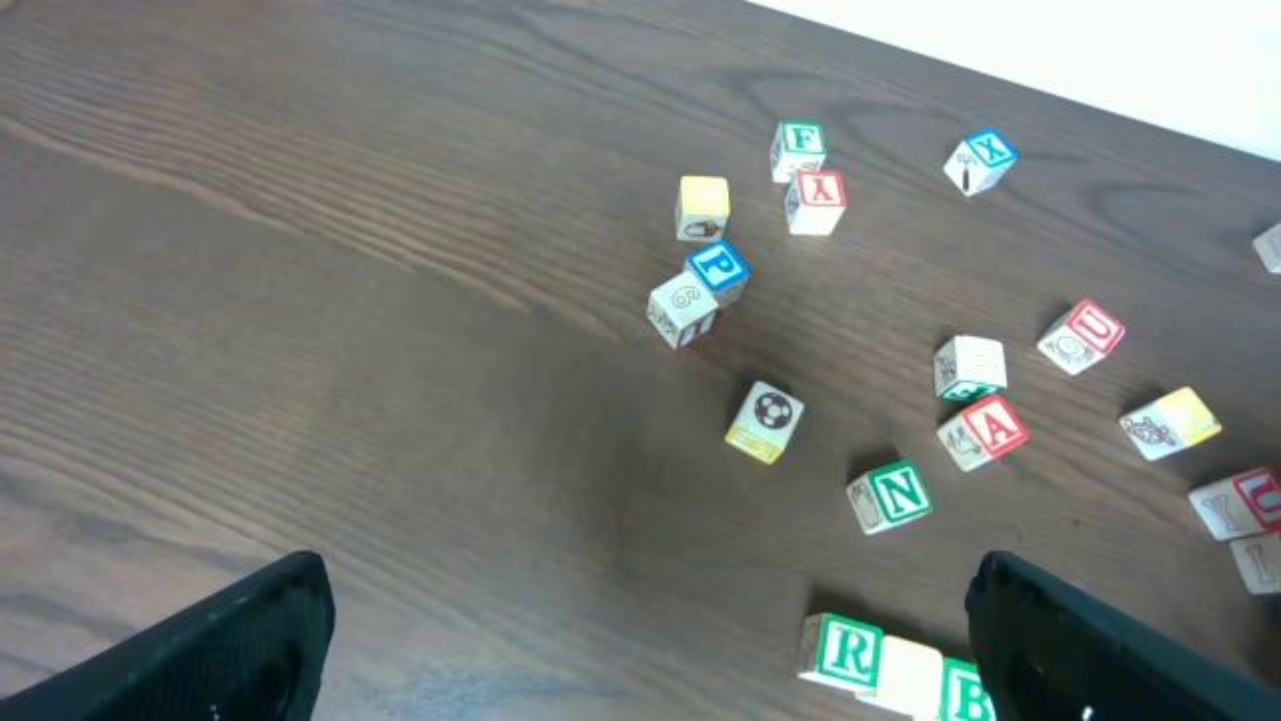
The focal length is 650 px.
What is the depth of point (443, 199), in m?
0.435
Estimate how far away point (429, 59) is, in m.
0.491
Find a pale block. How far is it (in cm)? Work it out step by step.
Pixel: (683, 307)
Opposite edges: (664, 283), (700, 336)
Size in pixels = sqrt((700 - 664)^2 + (336 - 283)^2) = 64 px
Actual size: about 3.9 cm
Distance from the camera = focal length * actual size / size in pixels = 650 * 3.9 / 64 = 39.6 cm
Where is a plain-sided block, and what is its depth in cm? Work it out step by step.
Pixel: (767, 419)
Opposite edges: (749, 454), (782, 392)
Size in pixels = sqrt((782 - 749)^2 + (454 - 392)^2) = 70 px
Actual size: about 3.9 cm
Distance from the camera = focal length * actual size / size in pixels = 650 * 3.9 / 70 = 36.2 cm
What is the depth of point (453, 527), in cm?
34.5
